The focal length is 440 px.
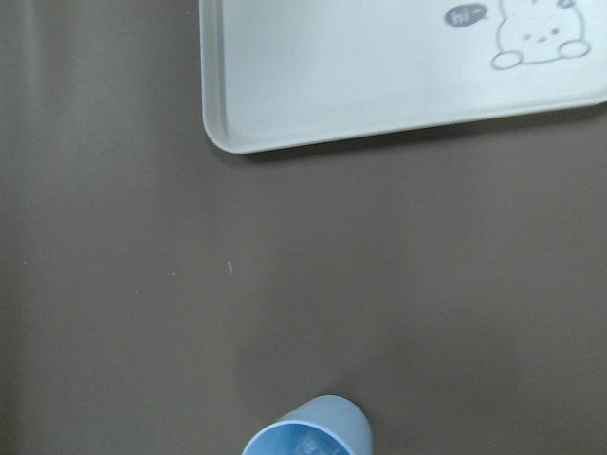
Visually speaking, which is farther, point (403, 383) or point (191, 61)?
point (191, 61)

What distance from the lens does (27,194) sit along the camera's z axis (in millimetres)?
428

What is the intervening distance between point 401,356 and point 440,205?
117 millimetres

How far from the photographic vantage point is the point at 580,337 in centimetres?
29.6

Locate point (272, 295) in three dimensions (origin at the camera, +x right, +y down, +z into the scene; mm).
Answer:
(-26, 56, 356)

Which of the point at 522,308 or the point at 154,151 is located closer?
the point at 522,308

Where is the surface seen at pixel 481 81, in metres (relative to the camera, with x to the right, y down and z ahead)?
(0.129, -0.106, 0.319)

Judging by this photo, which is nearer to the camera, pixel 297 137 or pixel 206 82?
pixel 297 137

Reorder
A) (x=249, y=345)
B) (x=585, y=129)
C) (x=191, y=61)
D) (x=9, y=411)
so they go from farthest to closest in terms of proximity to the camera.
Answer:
(x=9, y=411), (x=191, y=61), (x=249, y=345), (x=585, y=129)

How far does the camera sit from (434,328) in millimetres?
321

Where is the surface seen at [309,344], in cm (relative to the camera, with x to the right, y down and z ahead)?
(0.4, 9.3, 34.6)

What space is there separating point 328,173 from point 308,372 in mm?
157

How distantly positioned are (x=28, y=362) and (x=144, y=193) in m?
0.201

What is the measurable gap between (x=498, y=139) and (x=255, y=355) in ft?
0.818

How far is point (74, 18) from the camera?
42.3 cm

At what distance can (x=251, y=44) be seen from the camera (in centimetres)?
36.9

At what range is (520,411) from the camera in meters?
0.304

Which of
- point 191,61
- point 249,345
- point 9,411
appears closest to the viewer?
point 249,345

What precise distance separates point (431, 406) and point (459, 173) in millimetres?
171

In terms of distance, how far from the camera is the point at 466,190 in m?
0.320

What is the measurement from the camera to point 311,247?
349mm

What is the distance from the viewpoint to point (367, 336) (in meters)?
0.334

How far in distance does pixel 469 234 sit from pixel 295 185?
0.138 m
